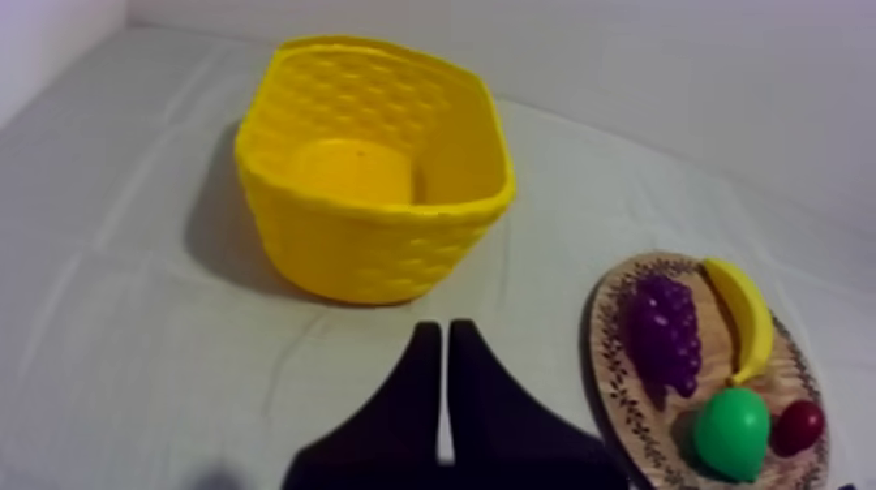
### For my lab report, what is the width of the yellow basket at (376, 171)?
About 18.4 centimeters across.

